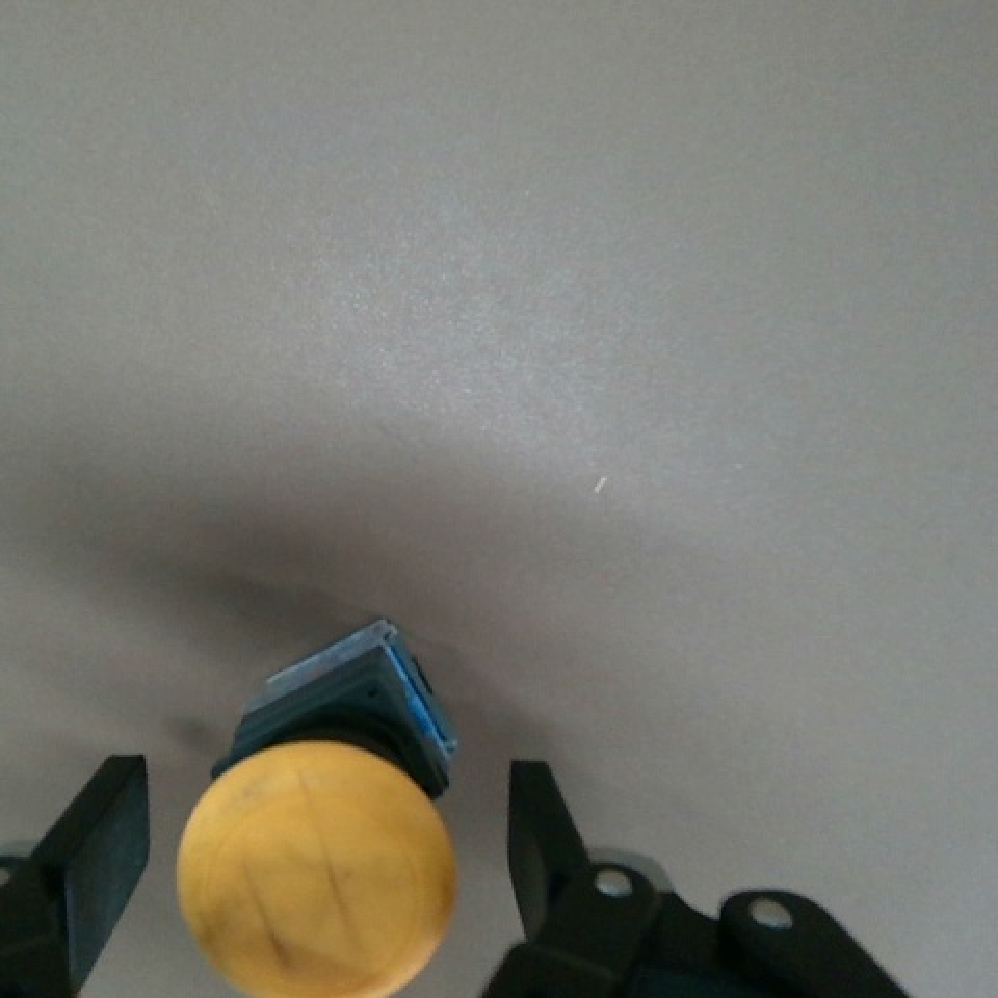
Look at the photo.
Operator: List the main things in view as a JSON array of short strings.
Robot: ["yellow round-topped object with a dark blue base", "left black gripper finger", "right black gripper finger", "grey surface"]
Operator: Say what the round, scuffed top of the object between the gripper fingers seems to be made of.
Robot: Probably plastic
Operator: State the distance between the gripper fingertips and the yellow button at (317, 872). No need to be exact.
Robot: 56 mm
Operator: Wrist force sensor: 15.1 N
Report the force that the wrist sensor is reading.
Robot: 15.1 N
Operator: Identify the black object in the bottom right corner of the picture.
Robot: It is one of the gripper's fingers, with its jointed linkage.
